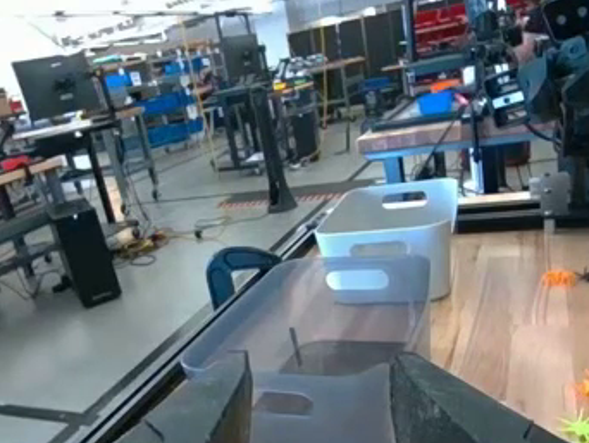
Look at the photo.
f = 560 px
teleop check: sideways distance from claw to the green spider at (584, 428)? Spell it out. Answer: eighteen centimetres right
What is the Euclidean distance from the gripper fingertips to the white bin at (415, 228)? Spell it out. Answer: forty-five centimetres
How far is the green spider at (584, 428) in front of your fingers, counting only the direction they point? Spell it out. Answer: twenty centimetres
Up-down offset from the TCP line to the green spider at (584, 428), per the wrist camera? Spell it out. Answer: fifteen centimetres down
